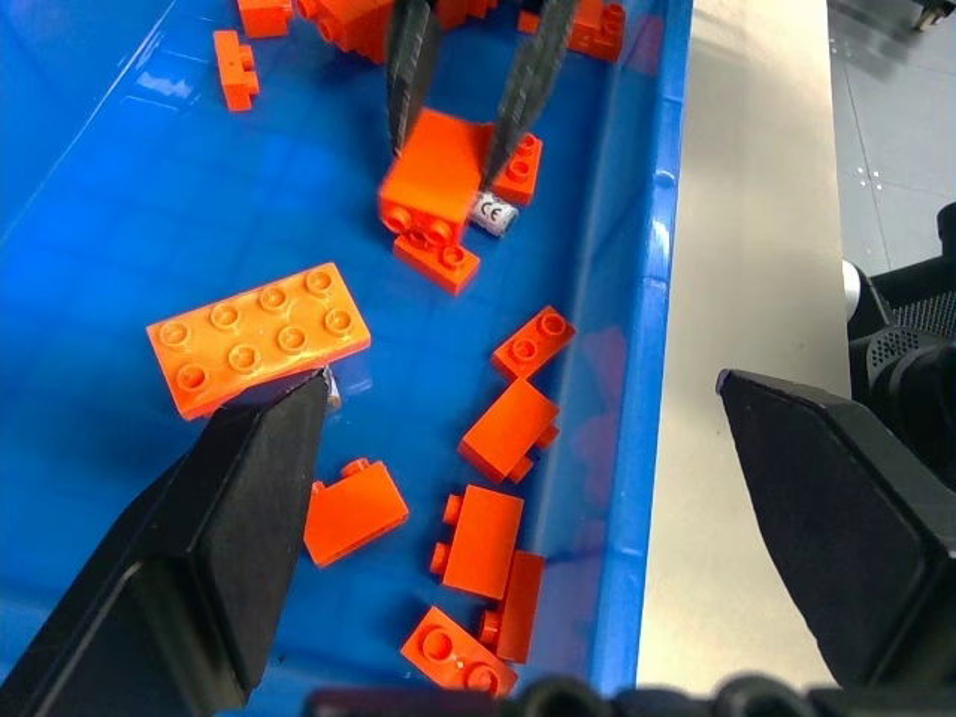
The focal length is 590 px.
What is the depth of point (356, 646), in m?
0.160
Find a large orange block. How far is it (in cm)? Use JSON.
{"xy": [439, 187], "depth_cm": 20.1}
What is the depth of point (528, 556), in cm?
16.8
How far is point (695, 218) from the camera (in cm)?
24.7
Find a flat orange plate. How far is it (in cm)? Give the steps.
Position in the image: (259, 336)
Endpoints: (164, 376), (353, 301)
Size in the image = sqrt((353 - 164)**2 + (376 - 301)**2) = 203 px
Actual size ~ 5.7 cm
Distance = focal length * actual size / size in the image = 590 * 5.7 / 203 = 16.6 cm
